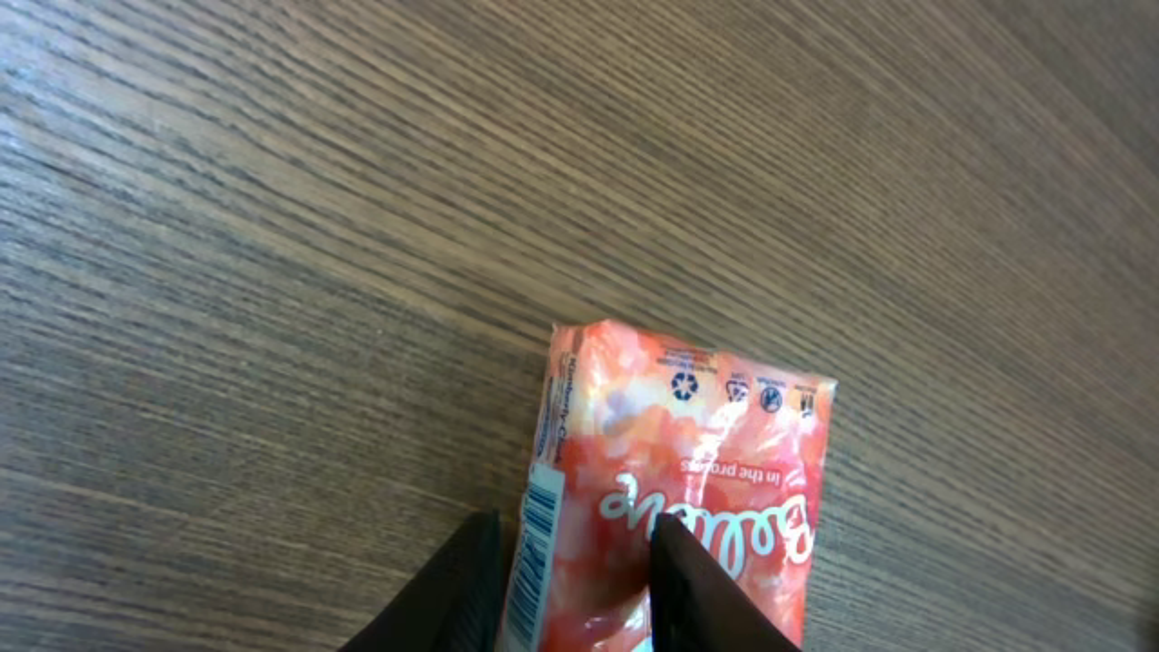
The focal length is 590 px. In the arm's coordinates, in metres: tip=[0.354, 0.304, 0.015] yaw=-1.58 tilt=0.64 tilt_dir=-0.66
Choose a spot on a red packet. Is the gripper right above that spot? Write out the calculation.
Red packet: pixel (685, 428)
Going straight down, the gripper lands at: (572, 540)
Error right in the picture ≈ 0.019 m
Error up in the picture ≈ 0.018 m
Picture right, in the arm's axes = (cos(yaw), sin(yaw)) = (cos(-1.58), sin(-1.58)) = (-0.009, -1.000)
Picture up, in the arm's axes = (-sin(yaw), cos(yaw)) = (1.000, -0.009)
Move = error right × picture right + error up × picture up = 0.019 × (-0.009, -1.000) + 0.018 × (1.000, -0.009) = (0.018, -0.019) m
Target = tip + move = (0.354, 0.304) + (0.018, -0.019) = (0.372, 0.285) m
Length of the move = √(0.018² + (-0.019)²) = 0.026 m
Lined up (within 0.02 m)? 0.026 ≥ 0.02, so no
